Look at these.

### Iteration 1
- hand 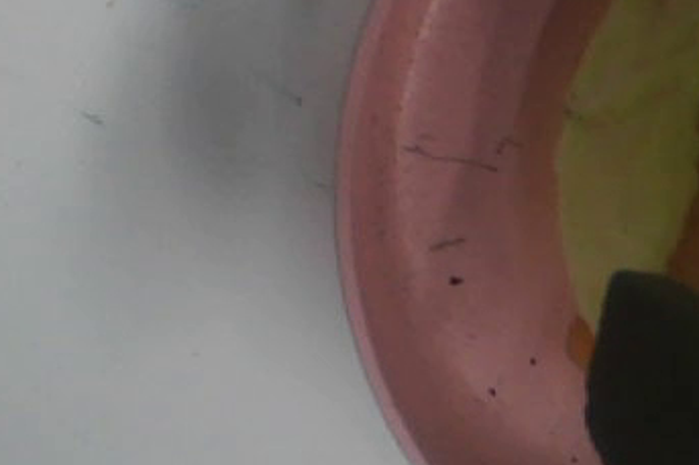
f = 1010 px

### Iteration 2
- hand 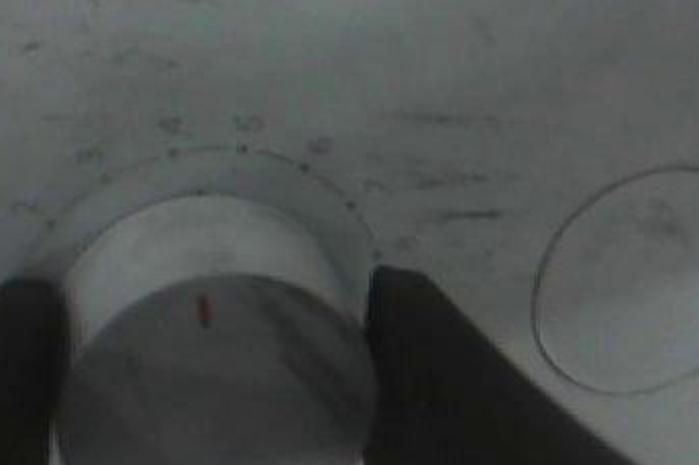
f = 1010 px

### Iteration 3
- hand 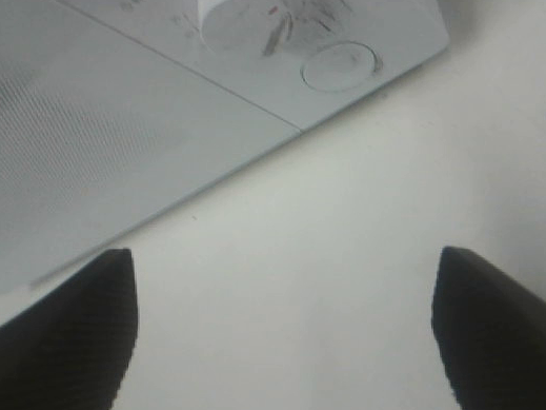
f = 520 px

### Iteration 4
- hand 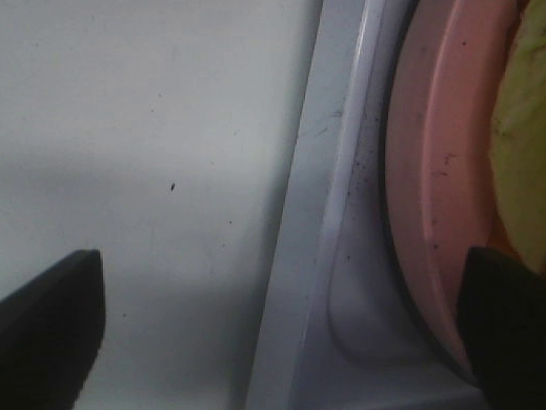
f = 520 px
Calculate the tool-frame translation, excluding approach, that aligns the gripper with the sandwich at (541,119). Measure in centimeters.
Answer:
9.7 centimetres right and 1.3 centimetres up, then it's aligned.
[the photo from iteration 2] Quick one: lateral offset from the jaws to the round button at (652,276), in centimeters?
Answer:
It's 6.2 centimetres right.
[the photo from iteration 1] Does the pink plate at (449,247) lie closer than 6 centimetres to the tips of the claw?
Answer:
No
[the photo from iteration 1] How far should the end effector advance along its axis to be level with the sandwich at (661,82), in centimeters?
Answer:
Around 8.4 centimetres forward.
